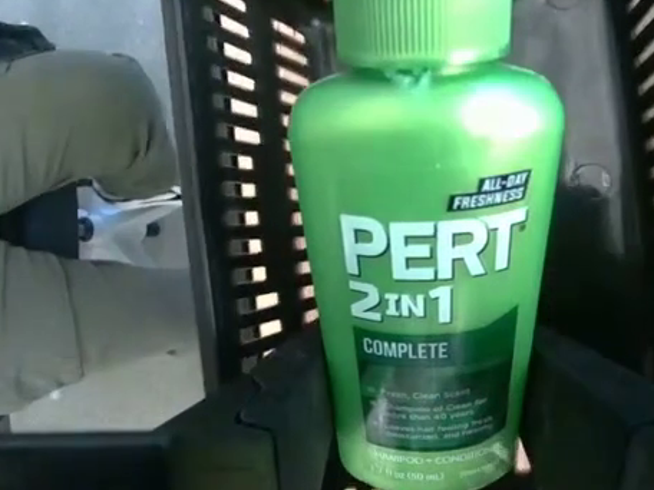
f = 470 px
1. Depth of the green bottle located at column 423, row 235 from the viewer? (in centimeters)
6.3 centimeters
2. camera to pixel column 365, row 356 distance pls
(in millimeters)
75 millimeters
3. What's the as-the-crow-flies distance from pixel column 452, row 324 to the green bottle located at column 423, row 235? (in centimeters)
1.5 centimeters
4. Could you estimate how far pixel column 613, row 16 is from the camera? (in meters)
0.112 meters
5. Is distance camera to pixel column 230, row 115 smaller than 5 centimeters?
No
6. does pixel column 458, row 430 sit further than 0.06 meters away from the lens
Yes
